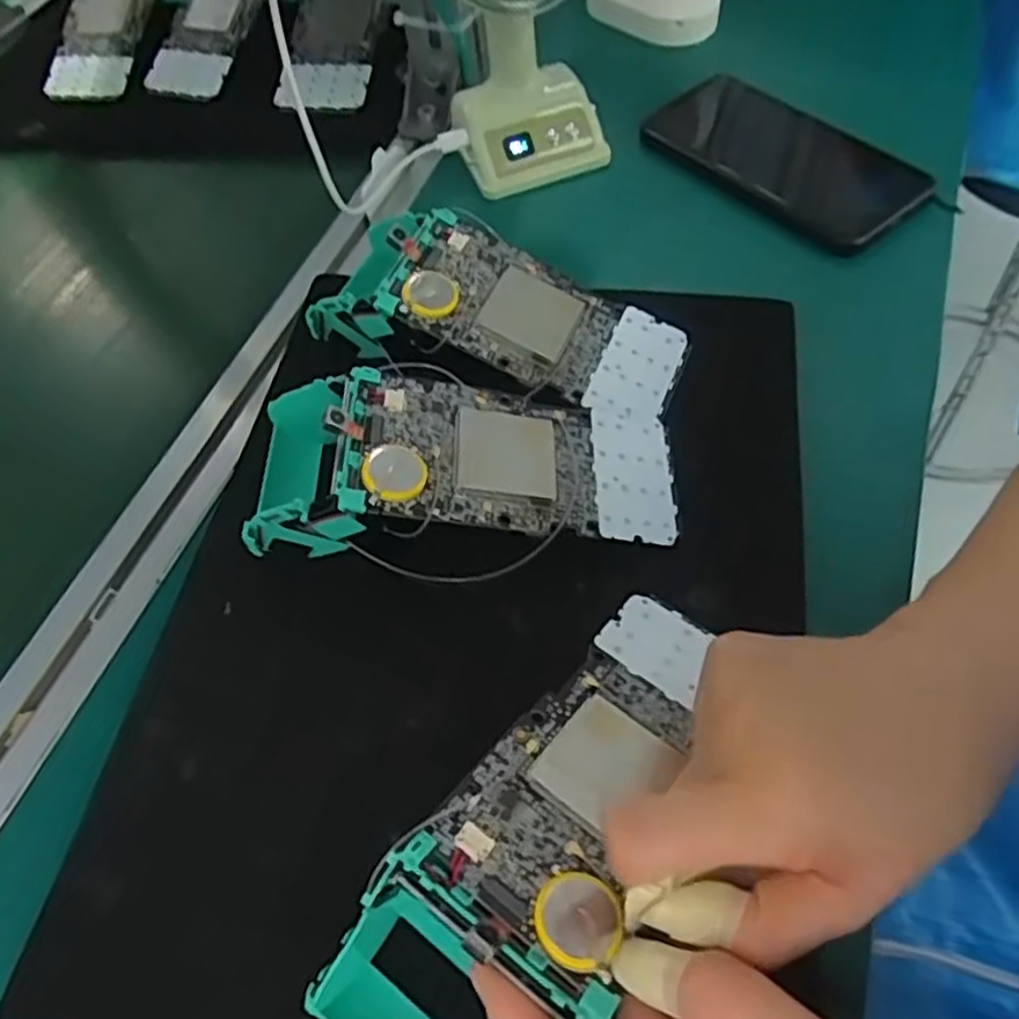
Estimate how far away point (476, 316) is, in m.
0.34
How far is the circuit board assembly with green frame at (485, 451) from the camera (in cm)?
31.9
